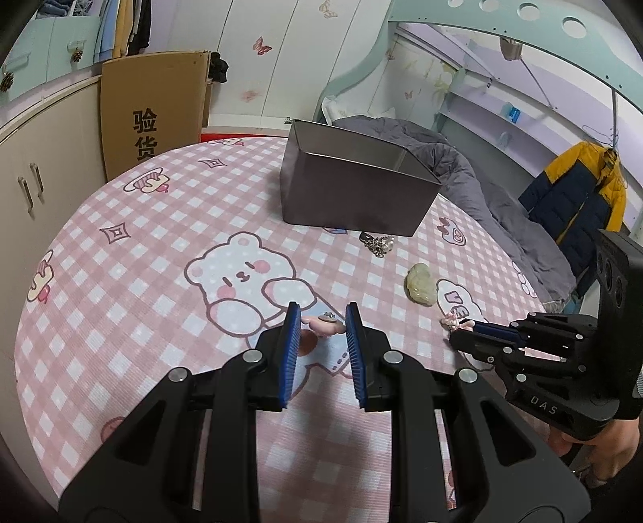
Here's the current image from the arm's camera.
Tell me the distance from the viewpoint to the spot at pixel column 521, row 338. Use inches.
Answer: About 5.2 in
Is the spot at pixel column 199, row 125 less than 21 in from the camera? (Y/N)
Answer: N
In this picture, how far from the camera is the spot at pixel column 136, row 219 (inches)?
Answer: About 6.4 in
